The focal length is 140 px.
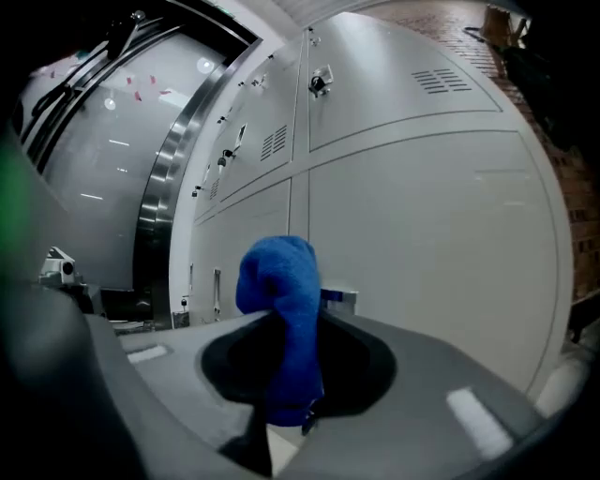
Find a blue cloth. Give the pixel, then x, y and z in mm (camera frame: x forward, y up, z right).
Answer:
(299, 323), at (88, -58, -1)

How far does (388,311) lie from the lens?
0.103 m

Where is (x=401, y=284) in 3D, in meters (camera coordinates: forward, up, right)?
(0.101, -0.038, 0.084)

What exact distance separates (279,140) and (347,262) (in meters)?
0.246

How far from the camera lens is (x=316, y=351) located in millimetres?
89

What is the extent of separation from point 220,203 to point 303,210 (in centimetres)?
29.0

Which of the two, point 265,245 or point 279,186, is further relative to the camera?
point 279,186

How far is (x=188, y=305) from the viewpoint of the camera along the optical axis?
0.482 meters

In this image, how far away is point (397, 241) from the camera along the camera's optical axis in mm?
108

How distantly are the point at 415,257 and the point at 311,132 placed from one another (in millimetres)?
214

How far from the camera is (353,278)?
127mm

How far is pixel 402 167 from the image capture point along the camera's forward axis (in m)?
0.110

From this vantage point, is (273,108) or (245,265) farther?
(273,108)

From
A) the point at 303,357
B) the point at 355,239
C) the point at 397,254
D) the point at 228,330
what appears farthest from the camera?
the point at 355,239

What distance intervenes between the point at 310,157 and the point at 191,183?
2.147 feet

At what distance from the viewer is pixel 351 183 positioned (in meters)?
0.141

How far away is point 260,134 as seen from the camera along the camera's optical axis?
11.30 inches

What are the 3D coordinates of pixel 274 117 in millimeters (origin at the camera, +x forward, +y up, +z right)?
(266, 282, -61)
